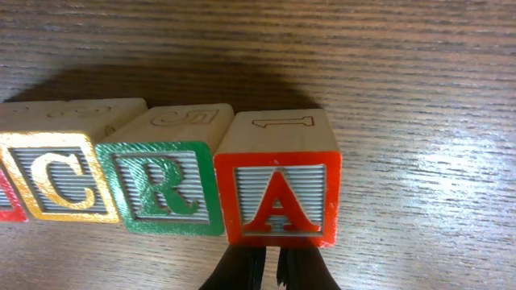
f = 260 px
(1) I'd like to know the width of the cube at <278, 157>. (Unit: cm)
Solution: 2.9 cm.
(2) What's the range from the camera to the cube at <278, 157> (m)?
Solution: 0.061 m.
